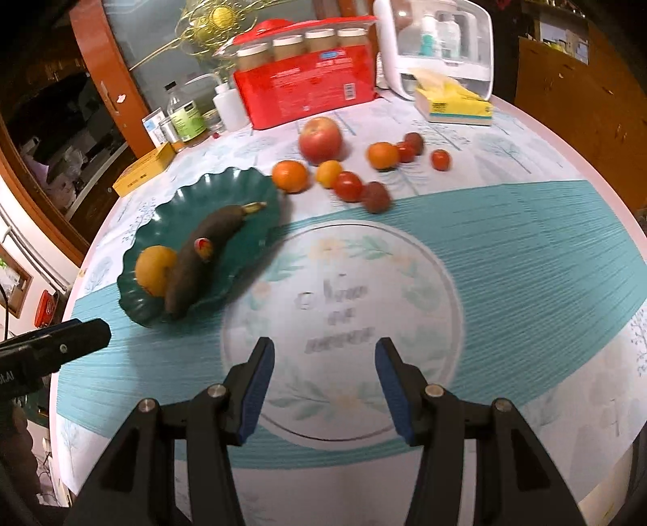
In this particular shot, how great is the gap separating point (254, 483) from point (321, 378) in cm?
9.9

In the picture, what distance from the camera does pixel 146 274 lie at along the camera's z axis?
0.663ft

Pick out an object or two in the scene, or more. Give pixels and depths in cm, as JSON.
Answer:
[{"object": "printed round motif", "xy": [425, 283], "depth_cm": 19.3}]

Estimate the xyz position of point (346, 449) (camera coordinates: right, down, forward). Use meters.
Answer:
(0.014, 0.115, 0.137)

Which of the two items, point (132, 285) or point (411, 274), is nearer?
point (411, 274)

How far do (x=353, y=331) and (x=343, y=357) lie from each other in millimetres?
21

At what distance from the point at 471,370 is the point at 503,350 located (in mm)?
33

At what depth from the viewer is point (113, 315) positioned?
0.248 meters

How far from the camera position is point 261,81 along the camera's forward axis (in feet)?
1.130

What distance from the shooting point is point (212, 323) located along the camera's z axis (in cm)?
21.1

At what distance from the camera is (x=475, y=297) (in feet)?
0.580

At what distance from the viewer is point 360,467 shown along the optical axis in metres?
0.128

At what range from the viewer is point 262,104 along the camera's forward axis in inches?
15.36

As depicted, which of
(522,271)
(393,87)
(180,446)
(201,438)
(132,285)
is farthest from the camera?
(393,87)

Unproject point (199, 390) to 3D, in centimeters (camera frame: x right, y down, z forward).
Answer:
(-10.8, 9.6, 17.7)

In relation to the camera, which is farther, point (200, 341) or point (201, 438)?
point (200, 341)

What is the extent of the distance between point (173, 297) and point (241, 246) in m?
0.089

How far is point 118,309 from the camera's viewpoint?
0.251 metres
